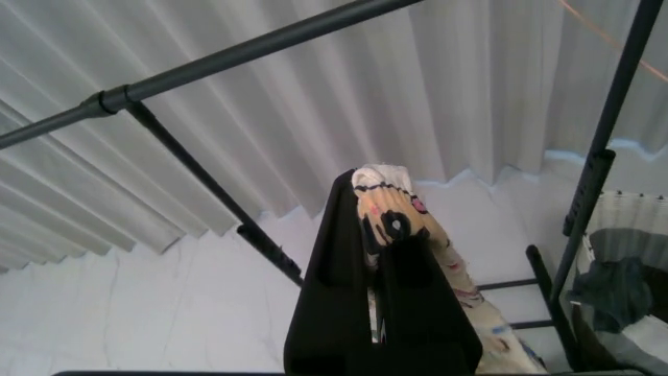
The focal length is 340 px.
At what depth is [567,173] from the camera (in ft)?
4.461

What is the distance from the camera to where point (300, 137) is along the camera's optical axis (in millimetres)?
1371

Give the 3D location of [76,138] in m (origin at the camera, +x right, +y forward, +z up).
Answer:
(-1.005, 1.317, 0.207)

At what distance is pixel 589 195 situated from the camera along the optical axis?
2.148 feet

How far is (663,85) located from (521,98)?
1.443 ft

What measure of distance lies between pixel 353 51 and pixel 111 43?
745mm

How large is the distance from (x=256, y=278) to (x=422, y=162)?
3.048ft

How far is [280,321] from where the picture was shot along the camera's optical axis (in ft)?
4.670

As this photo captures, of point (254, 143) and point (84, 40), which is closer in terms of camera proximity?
point (84, 40)

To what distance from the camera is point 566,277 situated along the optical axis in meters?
0.930

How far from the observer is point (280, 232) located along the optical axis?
170.2 centimetres

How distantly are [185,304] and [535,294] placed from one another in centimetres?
151.5

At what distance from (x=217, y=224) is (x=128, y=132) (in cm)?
64.5

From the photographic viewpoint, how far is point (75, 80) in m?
1.133

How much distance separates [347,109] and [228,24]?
0.485 m

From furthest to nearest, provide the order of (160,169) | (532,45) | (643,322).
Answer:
(160,169) > (532,45) > (643,322)

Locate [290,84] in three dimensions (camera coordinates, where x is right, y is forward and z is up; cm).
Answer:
(-14.1, 115.7, 36.6)

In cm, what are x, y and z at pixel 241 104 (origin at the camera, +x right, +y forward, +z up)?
(-32.0, 119.7, 30.5)

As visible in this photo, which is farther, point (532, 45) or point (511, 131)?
point (511, 131)

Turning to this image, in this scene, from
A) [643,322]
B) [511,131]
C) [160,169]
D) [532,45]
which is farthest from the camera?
[160,169]

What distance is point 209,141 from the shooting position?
1.353 metres

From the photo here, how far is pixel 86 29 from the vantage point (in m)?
0.990

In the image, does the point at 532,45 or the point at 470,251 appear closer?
the point at 532,45
